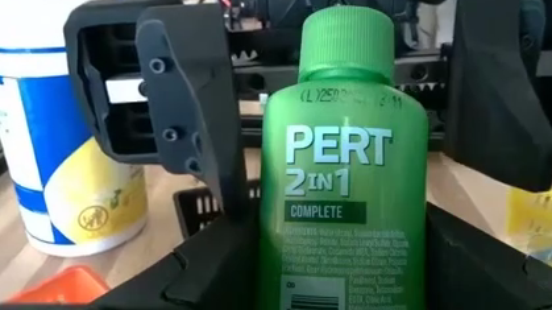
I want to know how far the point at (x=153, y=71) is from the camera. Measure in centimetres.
approximately 14.3 centimeters
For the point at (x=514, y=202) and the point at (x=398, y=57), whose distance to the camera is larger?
the point at (x=514, y=202)
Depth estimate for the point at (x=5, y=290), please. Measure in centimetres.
approximately 34.1 centimeters
